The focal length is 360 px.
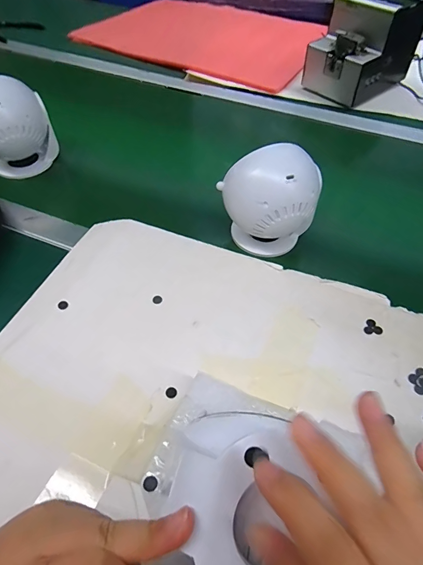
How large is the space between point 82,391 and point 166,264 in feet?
0.539

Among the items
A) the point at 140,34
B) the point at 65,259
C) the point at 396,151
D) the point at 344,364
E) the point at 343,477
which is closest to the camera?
the point at 343,477

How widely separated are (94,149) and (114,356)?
649 mm

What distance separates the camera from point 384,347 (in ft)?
1.193

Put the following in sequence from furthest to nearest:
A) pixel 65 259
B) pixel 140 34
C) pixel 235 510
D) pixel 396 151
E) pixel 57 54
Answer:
pixel 396 151, pixel 140 34, pixel 57 54, pixel 65 259, pixel 235 510

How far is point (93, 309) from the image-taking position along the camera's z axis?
39.3 centimetres

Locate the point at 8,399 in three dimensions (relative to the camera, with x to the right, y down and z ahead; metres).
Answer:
(-0.186, 0.107, 0.332)

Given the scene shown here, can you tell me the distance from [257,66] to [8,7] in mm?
940

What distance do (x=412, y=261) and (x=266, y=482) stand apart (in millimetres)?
1283

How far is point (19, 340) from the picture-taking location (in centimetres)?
36.8

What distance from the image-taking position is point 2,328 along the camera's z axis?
14.90 inches

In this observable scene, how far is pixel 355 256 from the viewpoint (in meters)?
1.325

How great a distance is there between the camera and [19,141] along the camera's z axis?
502mm

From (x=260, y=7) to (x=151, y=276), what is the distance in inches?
37.31

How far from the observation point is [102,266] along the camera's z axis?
1.394 feet

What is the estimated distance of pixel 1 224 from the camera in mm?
465

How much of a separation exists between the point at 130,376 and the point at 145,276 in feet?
0.387

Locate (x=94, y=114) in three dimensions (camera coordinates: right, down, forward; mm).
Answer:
(-265, -379, 821)

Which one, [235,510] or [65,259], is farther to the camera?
[65,259]

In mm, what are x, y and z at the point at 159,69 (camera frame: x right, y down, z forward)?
(-111, -454, 772)

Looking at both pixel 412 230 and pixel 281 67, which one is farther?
pixel 412 230

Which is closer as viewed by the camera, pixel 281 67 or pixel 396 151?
pixel 281 67

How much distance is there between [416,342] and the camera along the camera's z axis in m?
0.364
